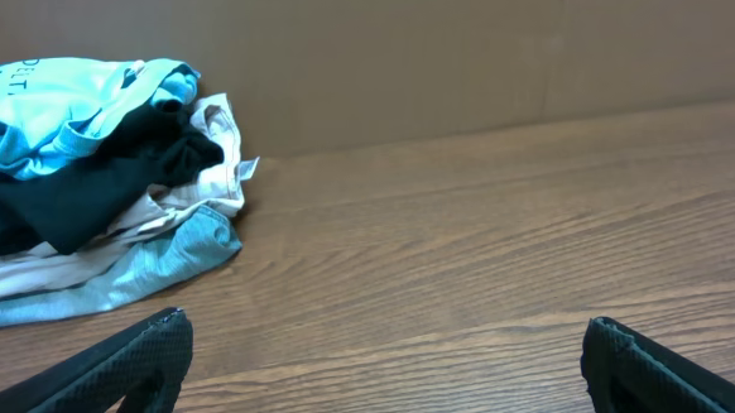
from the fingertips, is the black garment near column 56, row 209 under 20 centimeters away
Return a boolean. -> False
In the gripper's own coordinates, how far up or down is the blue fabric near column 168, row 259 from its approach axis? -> Down: 14.1 centimeters.
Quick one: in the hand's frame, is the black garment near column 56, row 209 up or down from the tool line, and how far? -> Down: 7.4 centimeters.
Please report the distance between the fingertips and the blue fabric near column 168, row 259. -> 32.5 centimeters.
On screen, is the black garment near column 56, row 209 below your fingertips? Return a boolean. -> False.
